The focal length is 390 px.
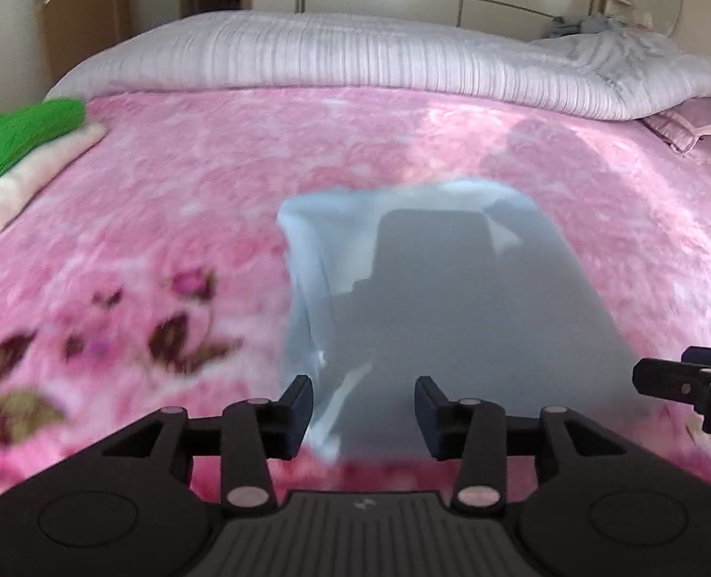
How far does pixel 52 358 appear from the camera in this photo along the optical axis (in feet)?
0.708

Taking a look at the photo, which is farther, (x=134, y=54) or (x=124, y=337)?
(x=134, y=54)

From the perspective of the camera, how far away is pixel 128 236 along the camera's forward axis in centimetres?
33.5

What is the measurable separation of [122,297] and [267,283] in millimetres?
120

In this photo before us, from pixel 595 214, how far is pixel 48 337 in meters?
0.597

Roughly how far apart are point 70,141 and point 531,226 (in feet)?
2.054

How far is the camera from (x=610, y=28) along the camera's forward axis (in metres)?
1.251

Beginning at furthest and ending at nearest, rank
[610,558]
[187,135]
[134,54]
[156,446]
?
[134,54]
[187,135]
[156,446]
[610,558]

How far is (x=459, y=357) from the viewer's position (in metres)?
0.211

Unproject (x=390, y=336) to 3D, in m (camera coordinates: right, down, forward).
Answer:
(0.020, 0.027, 0.222)

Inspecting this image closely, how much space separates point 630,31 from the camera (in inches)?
34.79

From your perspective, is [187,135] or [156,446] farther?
[187,135]

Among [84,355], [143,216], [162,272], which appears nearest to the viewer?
[84,355]

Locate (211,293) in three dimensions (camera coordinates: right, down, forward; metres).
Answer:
(-0.109, 0.004, 0.284)

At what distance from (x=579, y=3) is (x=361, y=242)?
7.999 ft

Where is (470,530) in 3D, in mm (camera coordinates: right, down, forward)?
(18, 38, 51)

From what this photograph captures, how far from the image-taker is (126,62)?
2.184 ft

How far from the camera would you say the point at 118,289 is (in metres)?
0.278

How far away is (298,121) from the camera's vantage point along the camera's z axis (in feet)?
1.942

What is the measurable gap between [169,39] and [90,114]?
0.250 meters

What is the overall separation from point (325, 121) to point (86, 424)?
0.555 meters

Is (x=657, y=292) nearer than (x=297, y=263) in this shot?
No

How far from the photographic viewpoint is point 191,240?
0.335 metres
